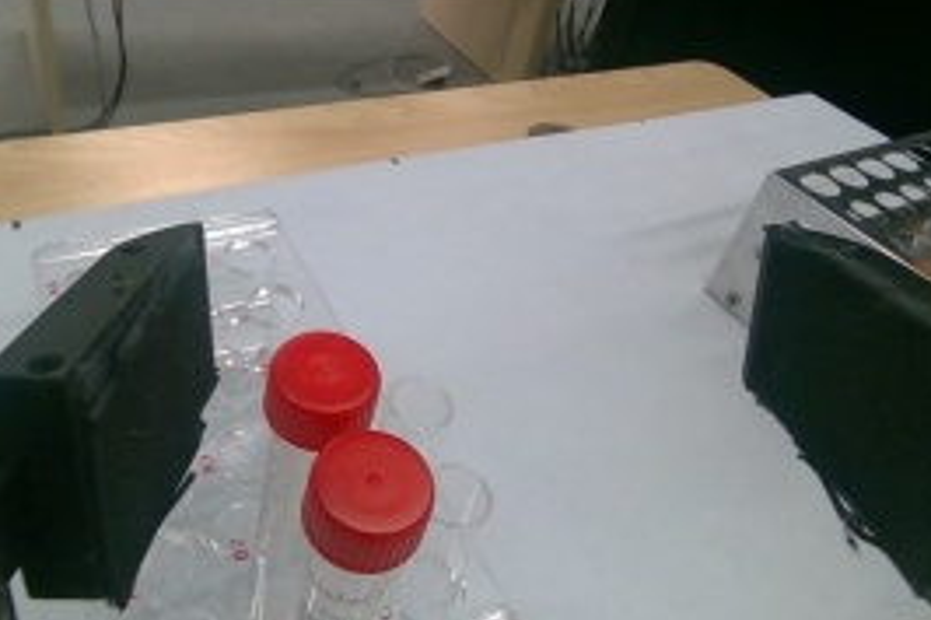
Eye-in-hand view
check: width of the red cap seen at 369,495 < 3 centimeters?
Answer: yes
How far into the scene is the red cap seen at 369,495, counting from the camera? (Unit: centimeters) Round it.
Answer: Estimated at 12 centimeters.
